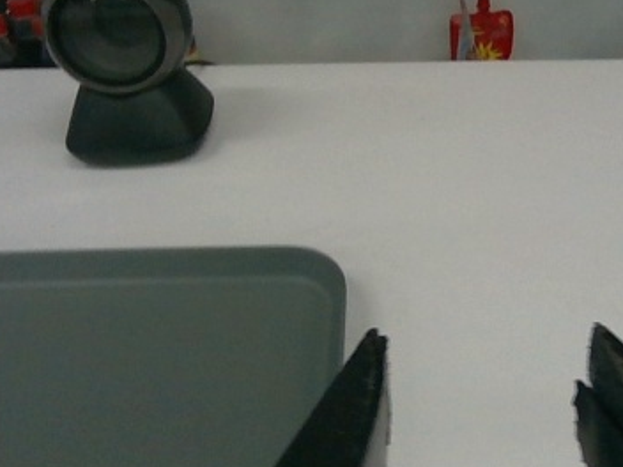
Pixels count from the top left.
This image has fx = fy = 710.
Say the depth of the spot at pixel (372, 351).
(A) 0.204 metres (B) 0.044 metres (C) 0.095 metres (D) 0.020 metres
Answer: (C)
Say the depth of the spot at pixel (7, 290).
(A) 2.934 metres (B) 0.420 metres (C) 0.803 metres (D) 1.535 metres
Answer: (B)
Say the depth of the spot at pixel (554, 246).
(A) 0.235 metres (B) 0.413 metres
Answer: (B)
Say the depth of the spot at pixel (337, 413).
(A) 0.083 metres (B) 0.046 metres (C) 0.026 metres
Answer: (A)
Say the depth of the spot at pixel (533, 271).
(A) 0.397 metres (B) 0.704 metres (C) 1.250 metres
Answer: (A)
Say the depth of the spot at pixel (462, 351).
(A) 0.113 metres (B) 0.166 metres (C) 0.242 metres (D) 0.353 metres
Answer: (D)
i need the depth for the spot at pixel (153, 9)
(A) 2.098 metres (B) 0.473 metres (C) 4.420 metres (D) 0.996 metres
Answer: (B)
